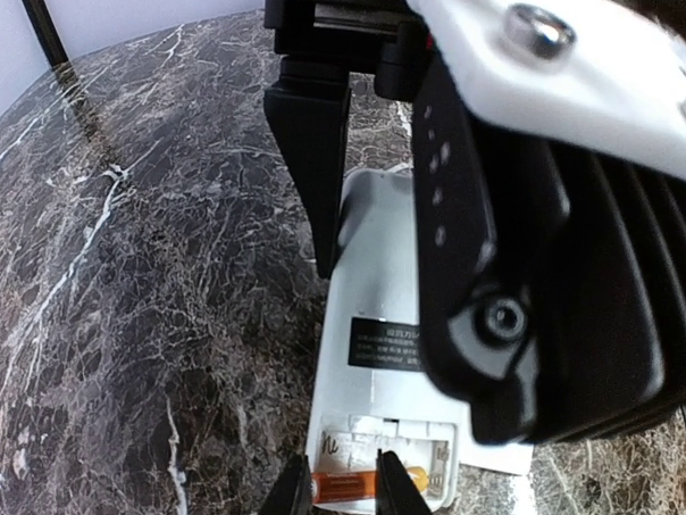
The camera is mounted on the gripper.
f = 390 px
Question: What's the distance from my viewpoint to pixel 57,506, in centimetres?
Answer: I'd estimate 12 cm.

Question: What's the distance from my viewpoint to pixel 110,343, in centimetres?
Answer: I'd estimate 17 cm.

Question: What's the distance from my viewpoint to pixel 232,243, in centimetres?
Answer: I'd estimate 21 cm.

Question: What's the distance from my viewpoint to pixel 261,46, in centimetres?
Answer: I'd estimate 39 cm.

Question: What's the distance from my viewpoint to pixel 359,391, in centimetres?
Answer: I'd estimate 12 cm.

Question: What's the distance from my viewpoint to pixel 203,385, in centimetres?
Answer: I'd estimate 16 cm.

